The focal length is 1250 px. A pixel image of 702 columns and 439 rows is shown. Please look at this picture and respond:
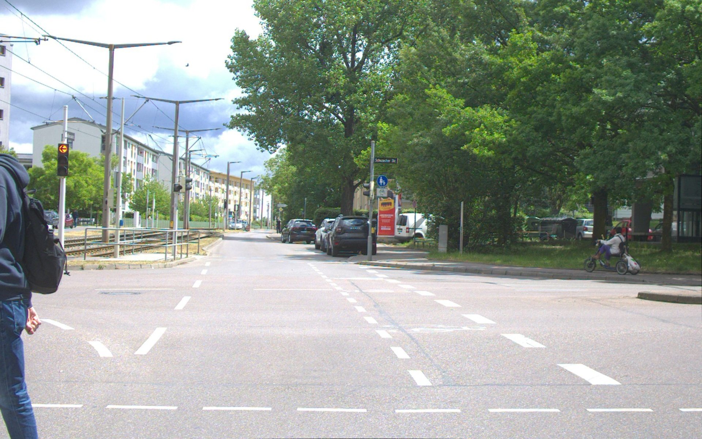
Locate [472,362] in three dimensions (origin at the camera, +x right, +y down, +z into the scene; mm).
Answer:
(1217, 1444, 12346)

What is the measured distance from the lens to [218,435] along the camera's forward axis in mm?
8340

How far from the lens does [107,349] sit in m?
12.9

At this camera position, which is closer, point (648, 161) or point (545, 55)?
point (648, 161)

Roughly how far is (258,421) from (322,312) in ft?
31.3

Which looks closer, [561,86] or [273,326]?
[273,326]

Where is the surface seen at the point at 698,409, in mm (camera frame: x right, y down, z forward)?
(2609, 1440, 9348)

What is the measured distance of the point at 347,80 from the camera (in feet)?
262

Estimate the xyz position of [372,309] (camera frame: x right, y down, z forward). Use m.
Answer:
(0.36, 1.43, 19.11)

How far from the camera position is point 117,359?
1206 centimetres

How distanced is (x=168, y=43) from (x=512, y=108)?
20227mm

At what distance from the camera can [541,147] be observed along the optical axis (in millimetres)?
40952

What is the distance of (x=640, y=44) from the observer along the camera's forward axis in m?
36.2

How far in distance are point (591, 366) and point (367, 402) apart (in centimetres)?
319

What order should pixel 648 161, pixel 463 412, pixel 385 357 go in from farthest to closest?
pixel 648 161 → pixel 385 357 → pixel 463 412

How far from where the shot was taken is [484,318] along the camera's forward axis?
17384mm

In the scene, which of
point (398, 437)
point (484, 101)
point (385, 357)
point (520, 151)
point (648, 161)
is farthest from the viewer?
point (484, 101)

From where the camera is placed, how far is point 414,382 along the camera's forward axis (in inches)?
429

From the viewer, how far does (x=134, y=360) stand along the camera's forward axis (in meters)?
12.0

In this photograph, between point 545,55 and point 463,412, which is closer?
point 463,412

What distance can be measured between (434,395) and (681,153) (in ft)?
82.2

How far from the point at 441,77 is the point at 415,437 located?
143ft

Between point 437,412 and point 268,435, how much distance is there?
1.62 metres
